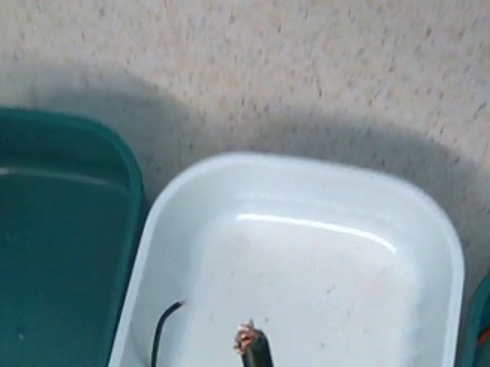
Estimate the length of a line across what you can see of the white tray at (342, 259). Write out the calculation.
Actual size: about 16.4 cm
Opposite edges: (119, 325), (452, 366)
Apparent size = sqrt((452 - 119)^2 + (366 - 325)^2) = 336 px
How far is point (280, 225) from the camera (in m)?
0.36
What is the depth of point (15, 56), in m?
0.41
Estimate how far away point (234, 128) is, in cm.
38.5
